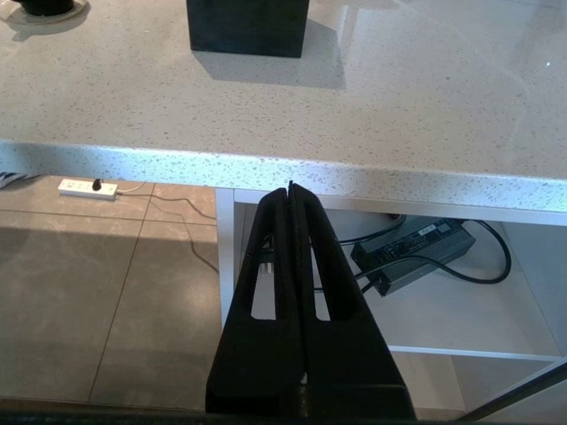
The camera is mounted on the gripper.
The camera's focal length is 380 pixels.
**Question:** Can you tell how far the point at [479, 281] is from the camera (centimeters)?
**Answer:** The point at [479, 281] sits about 73cm away.

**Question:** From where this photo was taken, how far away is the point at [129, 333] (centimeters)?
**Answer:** It's 112cm away.

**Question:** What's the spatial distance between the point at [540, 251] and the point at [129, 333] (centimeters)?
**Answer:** It's about 107cm.

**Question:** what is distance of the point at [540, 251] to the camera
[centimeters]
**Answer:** 72cm, roughly.

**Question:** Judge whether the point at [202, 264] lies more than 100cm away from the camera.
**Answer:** yes

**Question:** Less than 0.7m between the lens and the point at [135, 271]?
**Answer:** no

